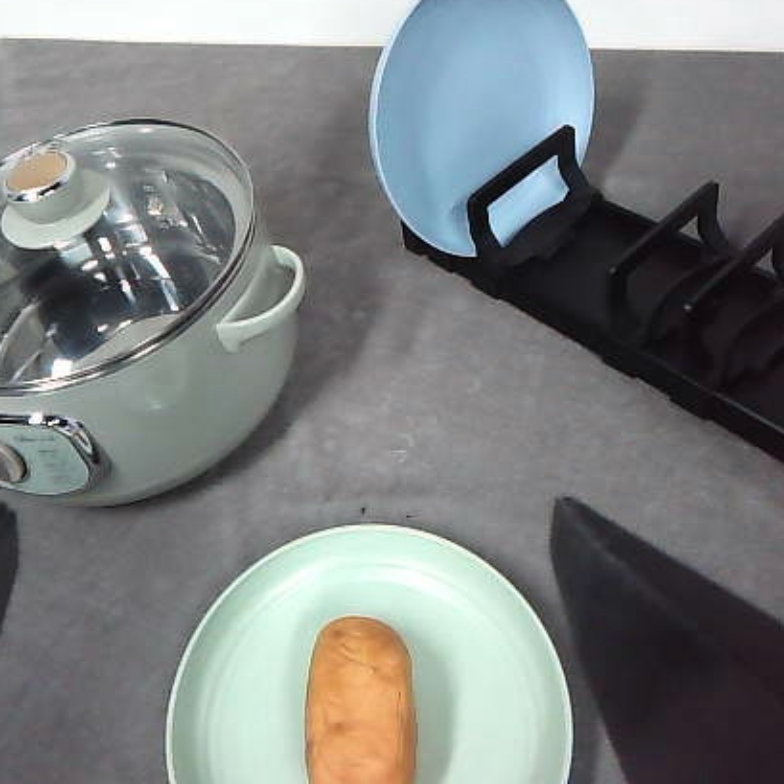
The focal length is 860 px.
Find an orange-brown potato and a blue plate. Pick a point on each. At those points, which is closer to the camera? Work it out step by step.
Orange-brown potato: at (359, 687), depth ≈ 40.9 cm
Blue plate: at (484, 69), depth ≈ 62.3 cm
Depths: 40.9 < 62.3
Closer: orange-brown potato
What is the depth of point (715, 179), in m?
0.667
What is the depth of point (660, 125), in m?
0.726
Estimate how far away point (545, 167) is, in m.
0.646
